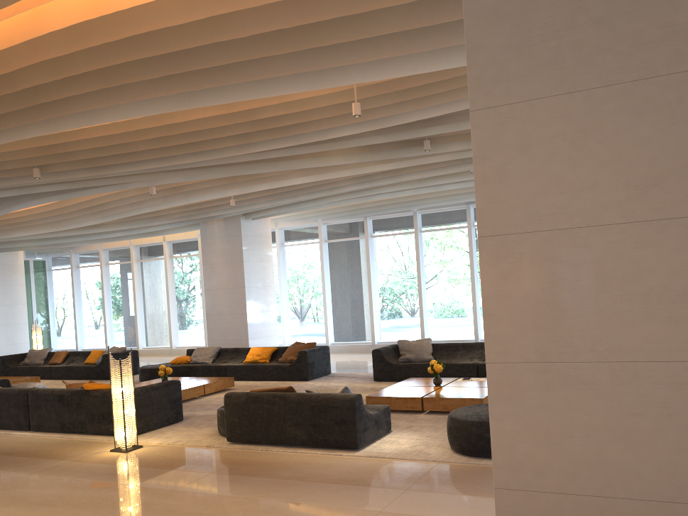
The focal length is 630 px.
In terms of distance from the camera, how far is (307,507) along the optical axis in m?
4.79

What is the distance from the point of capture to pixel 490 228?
10.1ft

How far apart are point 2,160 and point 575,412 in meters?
8.72

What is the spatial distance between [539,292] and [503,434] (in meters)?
0.73

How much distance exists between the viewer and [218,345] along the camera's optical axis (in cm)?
1549

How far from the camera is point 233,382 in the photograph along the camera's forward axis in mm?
11246

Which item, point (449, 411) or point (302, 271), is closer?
point (449, 411)

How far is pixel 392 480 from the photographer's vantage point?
5300mm

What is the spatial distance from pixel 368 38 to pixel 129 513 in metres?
4.35

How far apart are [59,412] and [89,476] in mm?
2509

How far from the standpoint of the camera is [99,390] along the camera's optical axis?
809cm

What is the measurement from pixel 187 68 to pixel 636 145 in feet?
13.5

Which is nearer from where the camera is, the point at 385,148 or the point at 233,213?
the point at 385,148

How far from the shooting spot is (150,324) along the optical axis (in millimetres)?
20116

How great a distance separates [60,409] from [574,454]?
734 centimetres

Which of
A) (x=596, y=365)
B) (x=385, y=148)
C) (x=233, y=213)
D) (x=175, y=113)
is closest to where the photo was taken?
(x=596, y=365)

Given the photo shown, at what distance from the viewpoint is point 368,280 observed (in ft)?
53.5

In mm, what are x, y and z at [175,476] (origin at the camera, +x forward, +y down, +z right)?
(5929, 2069, -1598)

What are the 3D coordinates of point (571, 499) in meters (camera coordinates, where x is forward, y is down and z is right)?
(2.87, 1.14, 1.07)

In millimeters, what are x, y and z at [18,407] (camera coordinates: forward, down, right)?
(8714, 2042, -4441)

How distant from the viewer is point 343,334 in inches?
665

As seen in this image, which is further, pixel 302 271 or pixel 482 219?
pixel 302 271

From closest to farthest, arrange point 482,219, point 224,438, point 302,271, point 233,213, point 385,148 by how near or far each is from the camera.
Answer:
1. point 482,219
2. point 224,438
3. point 385,148
4. point 233,213
5. point 302,271
